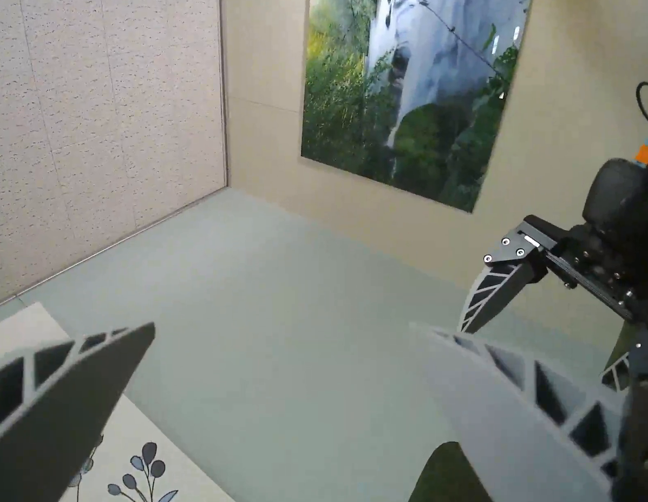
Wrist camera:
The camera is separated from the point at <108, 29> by 4.3 feet.
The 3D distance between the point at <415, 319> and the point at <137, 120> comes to 4.6 feet.
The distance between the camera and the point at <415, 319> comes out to 5.0 feet.
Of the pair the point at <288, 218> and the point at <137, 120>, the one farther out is the point at <288, 218>.
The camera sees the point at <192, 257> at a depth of 5.5 feet.
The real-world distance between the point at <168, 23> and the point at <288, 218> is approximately 3.5 feet.
